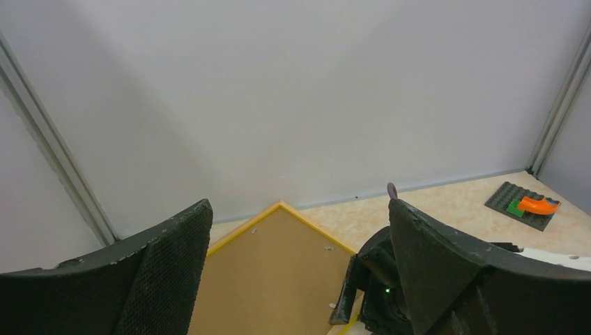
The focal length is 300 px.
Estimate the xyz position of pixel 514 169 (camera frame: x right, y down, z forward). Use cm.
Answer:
(64.3, 0.7, 89.5)

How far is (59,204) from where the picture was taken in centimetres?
60.1

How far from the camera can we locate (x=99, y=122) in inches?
23.63

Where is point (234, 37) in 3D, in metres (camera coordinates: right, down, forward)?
(-0.125, -0.245, 0.565)

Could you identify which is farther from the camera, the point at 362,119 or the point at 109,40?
the point at 362,119

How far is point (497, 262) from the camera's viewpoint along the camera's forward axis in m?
0.074

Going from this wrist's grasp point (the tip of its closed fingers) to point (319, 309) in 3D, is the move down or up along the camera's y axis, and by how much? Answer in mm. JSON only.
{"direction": "down", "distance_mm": 243}

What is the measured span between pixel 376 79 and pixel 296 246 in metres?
0.414

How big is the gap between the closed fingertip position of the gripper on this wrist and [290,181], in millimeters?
619

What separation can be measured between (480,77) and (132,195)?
870 millimetres

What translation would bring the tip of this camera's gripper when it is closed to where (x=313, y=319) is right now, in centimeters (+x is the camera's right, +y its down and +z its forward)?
(2.4, 25.4, 39.0)

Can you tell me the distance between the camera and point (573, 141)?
0.780 m

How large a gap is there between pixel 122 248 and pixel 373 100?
2.186ft

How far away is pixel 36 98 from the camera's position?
1.803ft

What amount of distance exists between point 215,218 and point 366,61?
529mm

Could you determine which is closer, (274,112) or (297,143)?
(274,112)

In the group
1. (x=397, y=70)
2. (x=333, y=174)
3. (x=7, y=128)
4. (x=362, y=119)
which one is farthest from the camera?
(x=333, y=174)

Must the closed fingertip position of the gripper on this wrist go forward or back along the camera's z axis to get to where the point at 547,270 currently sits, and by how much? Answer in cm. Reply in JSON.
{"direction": "back", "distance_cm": 8.5}

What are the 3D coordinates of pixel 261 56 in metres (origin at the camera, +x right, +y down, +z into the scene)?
(-0.077, -0.220, 0.594)

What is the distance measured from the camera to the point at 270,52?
59.3 centimetres

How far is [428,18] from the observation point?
0.613 m

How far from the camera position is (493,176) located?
0.876 meters

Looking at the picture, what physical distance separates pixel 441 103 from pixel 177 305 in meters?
0.758

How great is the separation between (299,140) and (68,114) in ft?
1.541

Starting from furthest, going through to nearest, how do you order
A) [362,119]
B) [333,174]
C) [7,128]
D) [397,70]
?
[333,174]
[362,119]
[397,70]
[7,128]

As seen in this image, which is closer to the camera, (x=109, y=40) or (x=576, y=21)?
(x=109, y=40)

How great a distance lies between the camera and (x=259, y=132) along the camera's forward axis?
2.234 feet
